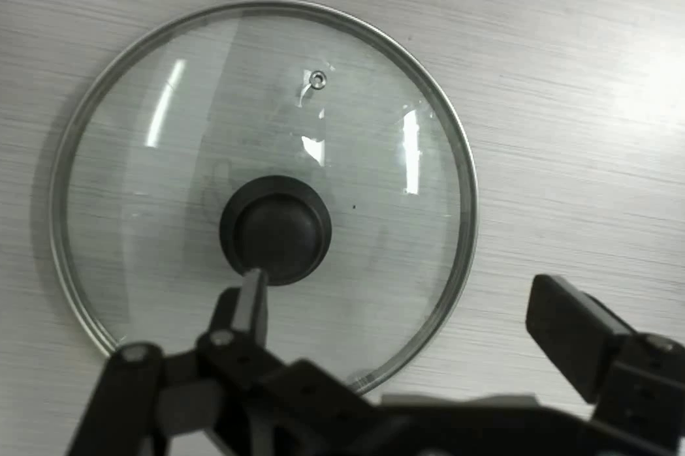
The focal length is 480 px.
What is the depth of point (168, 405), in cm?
10.8
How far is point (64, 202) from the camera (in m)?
0.276
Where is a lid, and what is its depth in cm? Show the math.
Location: (266, 152)
Edge pixels: (57, 154), (476, 219)
Size in the image = sqrt((476 - 57)**2 + (219 - 154)**2) = 424 px
Real size ~ 24.8 cm
Depth = focal length * real size / size in the image = 480 * 24.8 / 424 = 28.1 cm
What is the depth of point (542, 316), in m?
0.153
